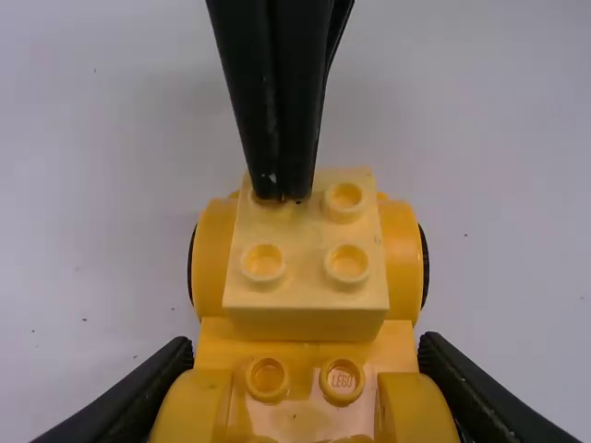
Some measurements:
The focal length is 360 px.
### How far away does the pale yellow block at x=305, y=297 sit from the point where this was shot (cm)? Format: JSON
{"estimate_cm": 6.6}

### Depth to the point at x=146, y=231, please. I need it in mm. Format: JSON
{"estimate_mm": 126}

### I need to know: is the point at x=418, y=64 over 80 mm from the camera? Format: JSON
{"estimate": true}

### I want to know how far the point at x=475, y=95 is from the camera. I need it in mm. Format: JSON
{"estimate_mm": 167}

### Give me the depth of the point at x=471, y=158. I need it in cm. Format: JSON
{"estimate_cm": 14.5}

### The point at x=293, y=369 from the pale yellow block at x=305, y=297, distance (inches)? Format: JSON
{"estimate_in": 0.8}

